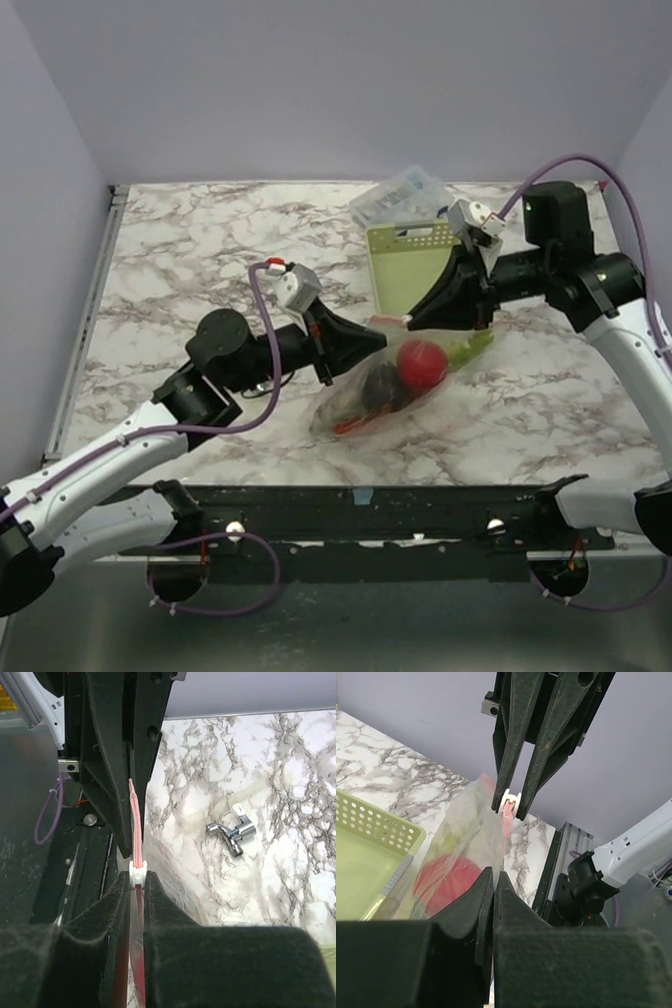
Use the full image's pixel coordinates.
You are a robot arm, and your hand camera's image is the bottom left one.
Seen from the camera, the small chrome fitting located at (x=232, y=833) lies at a depth of 20 inches.
Measured from the camera, point (x=302, y=924) is 18 inches away.
Relative to the camera, the pinkish zip strip located at (x=137, y=819) sits at a depth of 7 inches.
From the look of it, point (x=309, y=693) is 28 inches from the camera.
The estimated depth of point (x=272, y=724) from the camera is 27 inches.
Out of point (x=122, y=742) and point (x=161, y=778), the one further from the camera is point (x=161, y=778).
Point (x=155, y=836) sits 22 inches from the camera.
